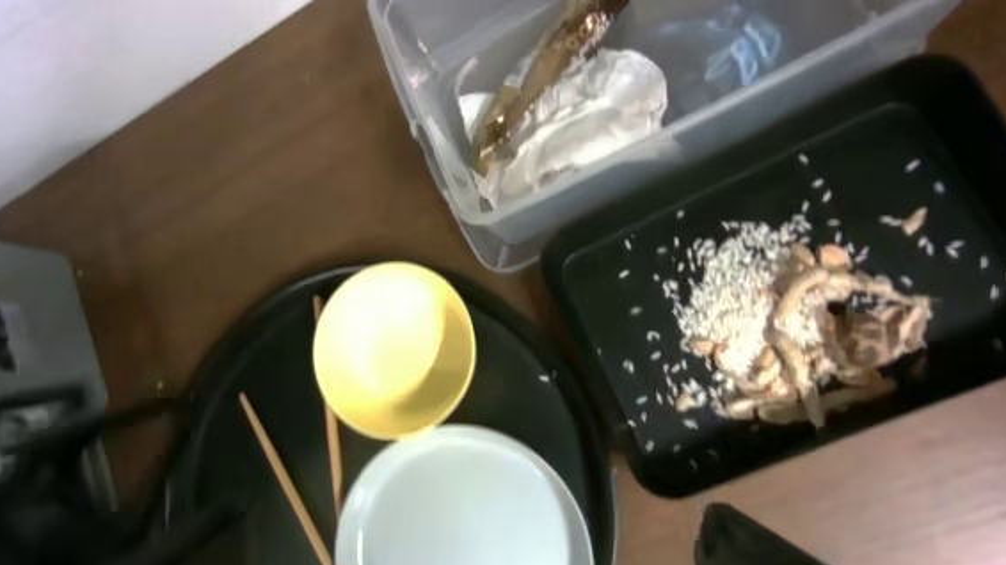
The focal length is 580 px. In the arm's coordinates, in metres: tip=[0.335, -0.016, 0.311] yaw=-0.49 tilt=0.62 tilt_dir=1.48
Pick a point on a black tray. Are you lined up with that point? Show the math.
Black tray: pixel (919, 114)
Spot straight below the gripper: (595, 432)
Offset right in the picture: about 0.211 m
Offset up in the picture: about 0.204 m
Picture right, in the arm's axes = (cos(yaw), sin(yaw)) = (cos(-0.49), sin(-0.49)) = (0.882, -0.471)
Picture up, in the arm's axes = (-sin(yaw), cos(yaw)) = (0.471, 0.882)
Move = offset right * picture right + offset up * picture up = 0.211 * (0.882, -0.471) + 0.204 * (0.471, 0.882) = (0.282, 0.081) m
New position = tip + move = (0.335, -0.016) + (0.282, 0.081) = (0.617, 0.065) m
Length of the move = sqrt(0.282^2 + 0.081^2) = 0.293 m
Lined up (within 0.02 m)? 0.293 >= 0.02, so no
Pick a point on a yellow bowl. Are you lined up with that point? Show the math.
Yellow bowl: pixel (393, 343)
Spot straight below the gripper: (595, 432)
Offset right in the picture: about -0.148 m
Offset up in the picture: about 0.064 m
Picture right, in the arm's axes = (cos(yaw), sin(yaw)) = (cos(-0.49), sin(-0.49)) = (0.882, -0.471)
Picture up, in the arm's axes = (-sin(yaw), cos(yaw)) = (0.471, 0.882)
Move = offset right * picture right + offset up * picture up = -0.148 * (0.882, -0.471) + 0.064 * (0.471, 0.882) = (-0.100, 0.126) m
New position = tip + move = (0.335, -0.016) + (-0.100, 0.126) = (0.235, 0.110) m
Length of the move = sqrt((-0.100)^2 + 0.126^2) = 0.161 m
Lined up (within 0.02 m)? 0.161 >= 0.02, so no
